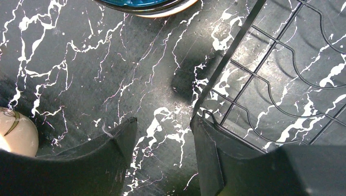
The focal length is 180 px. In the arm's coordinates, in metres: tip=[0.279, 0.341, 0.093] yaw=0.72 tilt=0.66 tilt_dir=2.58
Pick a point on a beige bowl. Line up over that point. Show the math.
Beige bowl: pixel (16, 132)
Going straight down, the gripper lands at: (179, 99)
Error right in the picture ≈ -0.206 m
Error up in the picture ≈ -0.043 m
Picture right, in the arm's axes = (cos(yaw), sin(yaw)) = (cos(0.72), sin(0.72)) = (0.752, 0.659)
Picture up, in the arm's axes = (-sin(yaw), cos(yaw)) = (-0.659, 0.752)
Move = error right × picture right + error up × picture up = -0.206 × (0.752, 0.659) + (-0.043) × (-0.659, 0.752) = (-0.127, -0.168) m
Goal = tip + move = (0.279, 0.341) + (-0.127, -0.168) = (0.152, 0.173) m
Distance to move = √((-0.127)² + (-0.168)²) = 0.211 m
Lined up before moving (within 0.02 m)? 0.211 ≥ 0.02, so no
